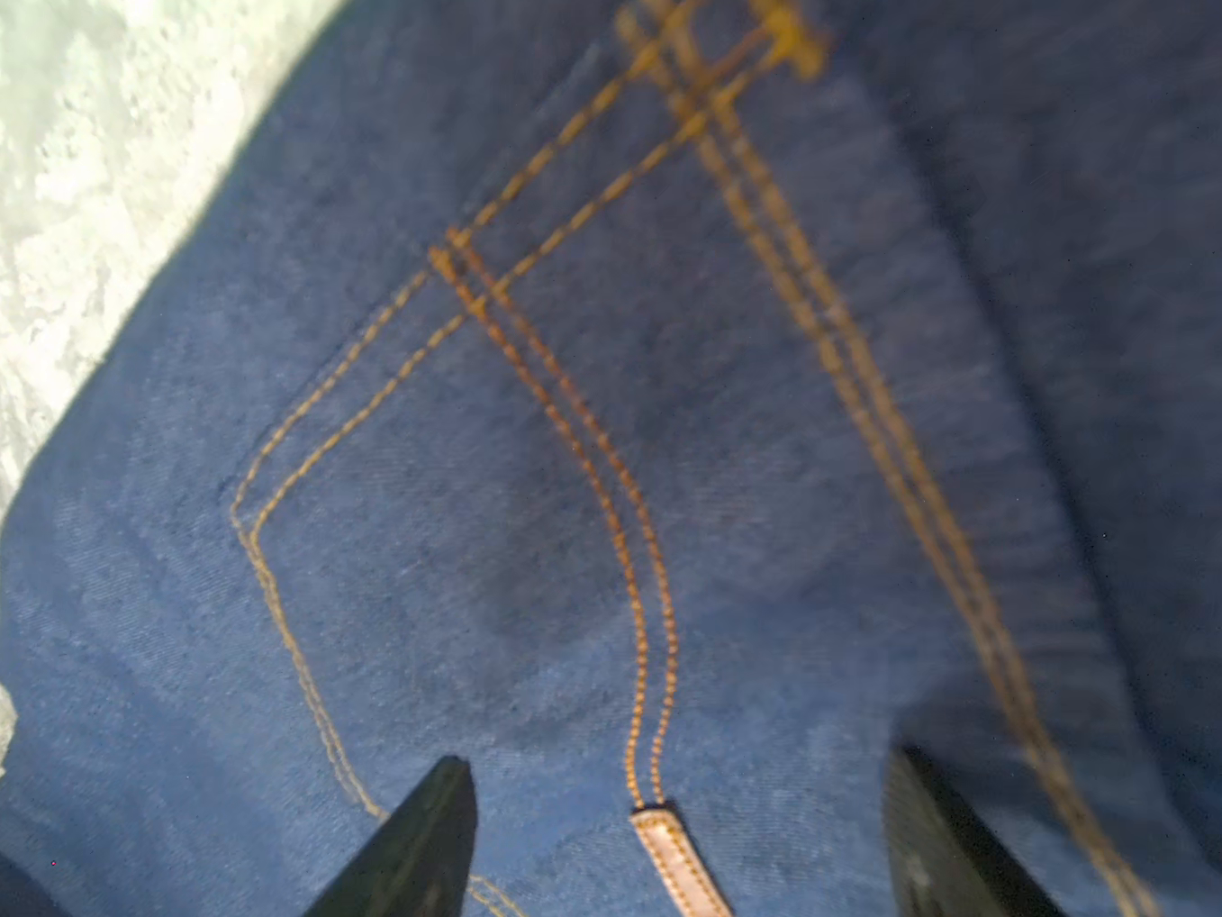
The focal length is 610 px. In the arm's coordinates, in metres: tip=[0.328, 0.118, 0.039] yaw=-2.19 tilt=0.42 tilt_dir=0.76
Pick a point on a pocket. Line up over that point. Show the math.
Pocket: at (459, 521)
Going straight down, the gripper lands at: (696, 726)
Offset right in the picture ≈ -0.044 m
Offset up in the picture ≈ 0.030 m
Picture right, in the arm's axes = (cos(yaw), sin(yaw)) = (cos(-2.19), sin(-2.19)) = (-0.580, -0.814)
Picture up, in the arm's axes = (-sin(yaw), cos(yaw)) = (0.814, -0.580)
Move = offset right × picture right + offset up × picture up = -0.044 × (-0.580, -0.814) + 0.030 × (0.814, -0.580) = (0.050, 0.018) m
New position = tip + move = (0.328, 0.118) + (0.050, 0.018) = (0.378, 0.136) m
Distance to move = √(0.050² + 0.018²) = 0.053 m
Already lined up (within 0.02 m)? 0.053 ≥ 0.02, so no
